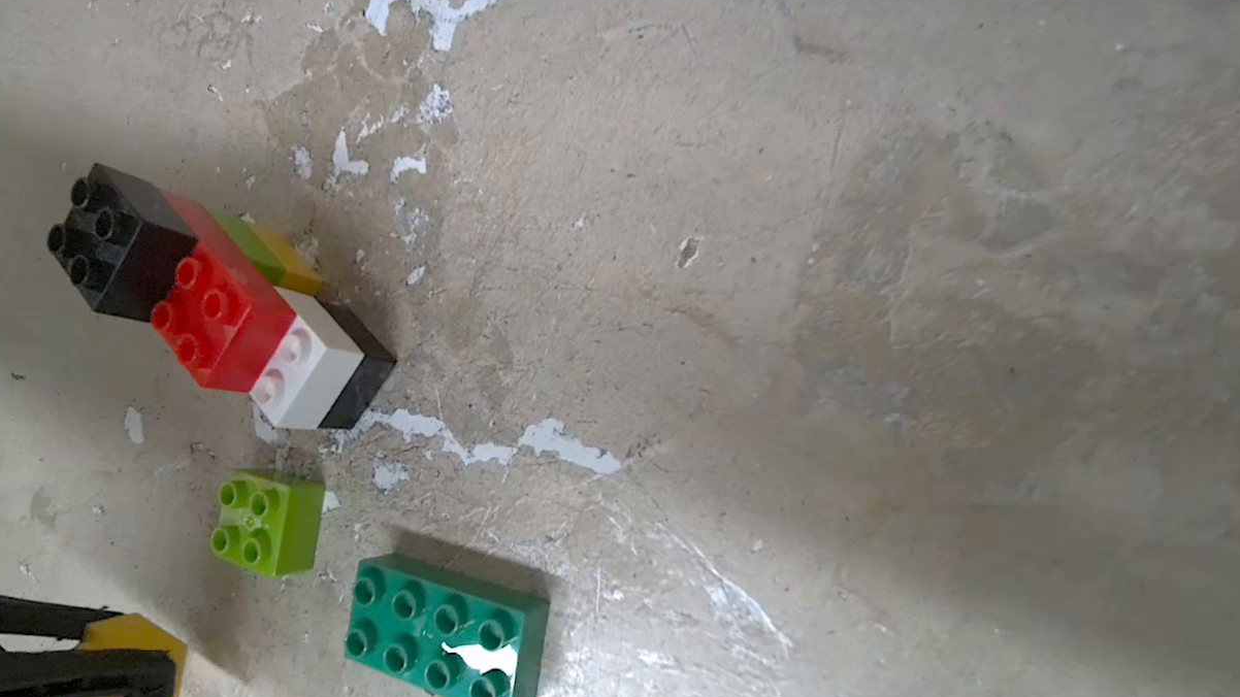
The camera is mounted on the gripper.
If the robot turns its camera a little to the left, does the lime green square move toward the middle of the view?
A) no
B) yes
B)
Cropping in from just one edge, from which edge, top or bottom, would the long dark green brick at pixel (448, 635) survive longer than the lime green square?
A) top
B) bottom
A)
